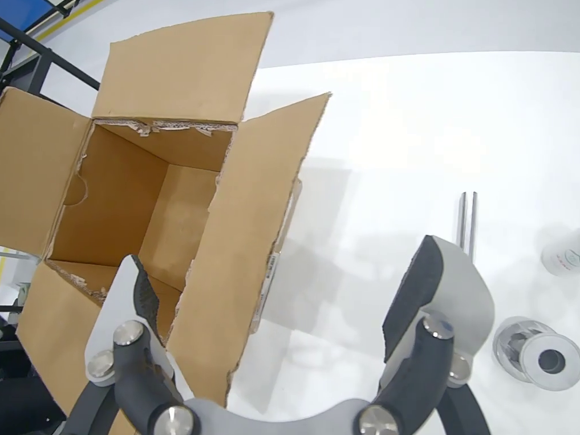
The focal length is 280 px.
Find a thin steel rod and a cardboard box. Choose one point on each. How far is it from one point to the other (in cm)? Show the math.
Thin steel rod: at (468, 223), depth ~ 30.6 cm
Cardboard box: at (183, 69), depth ~ 31.8 cm
Gap in the image plane ~ 37.5 cm
Depth gap = 31.8 - 30.6 = 1.2 cm
Straight-line distance = sqrt(gap in the image plane**2 + depth gap**2) = sqrt(37.5**2 + 1.2**2) = 37.5 cm
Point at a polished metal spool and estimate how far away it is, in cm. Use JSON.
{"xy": [540, 360], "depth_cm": 21.3}
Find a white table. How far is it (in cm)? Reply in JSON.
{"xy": [446, 114], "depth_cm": 34.0}
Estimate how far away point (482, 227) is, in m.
0.300
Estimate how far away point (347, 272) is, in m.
0.356
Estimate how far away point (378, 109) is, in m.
0.382
